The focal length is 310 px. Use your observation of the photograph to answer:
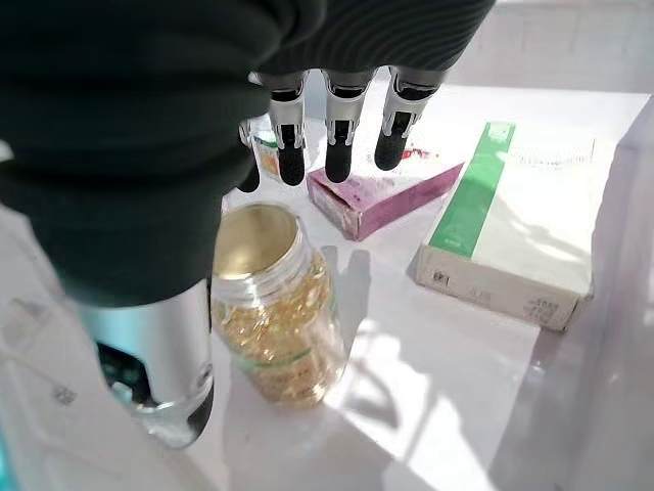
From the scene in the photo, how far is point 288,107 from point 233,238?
0.191 ft

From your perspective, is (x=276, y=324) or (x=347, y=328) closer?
(x=276, y=324)

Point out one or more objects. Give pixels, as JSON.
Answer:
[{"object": "larger green-and-white box", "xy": [511, 220]}, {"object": "pink box", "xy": [384, 193]}]

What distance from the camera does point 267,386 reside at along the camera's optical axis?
6.24 inches

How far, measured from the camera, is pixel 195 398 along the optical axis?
81 millimetres

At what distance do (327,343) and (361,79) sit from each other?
11.7 centimetres

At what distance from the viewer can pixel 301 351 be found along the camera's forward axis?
5.71 inches

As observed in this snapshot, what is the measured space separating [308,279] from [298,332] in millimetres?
24

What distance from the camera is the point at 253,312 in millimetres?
130

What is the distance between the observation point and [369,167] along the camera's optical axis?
280 millimetres

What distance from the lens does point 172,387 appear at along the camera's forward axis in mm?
75

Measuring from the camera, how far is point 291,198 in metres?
0.29

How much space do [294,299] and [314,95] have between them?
0.34 meters

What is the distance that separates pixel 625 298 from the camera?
0.18m

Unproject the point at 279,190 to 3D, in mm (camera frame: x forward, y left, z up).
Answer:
(306, 41, 57)

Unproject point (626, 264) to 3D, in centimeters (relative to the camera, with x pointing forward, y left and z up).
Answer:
(19.7, -19.1, -0.9)
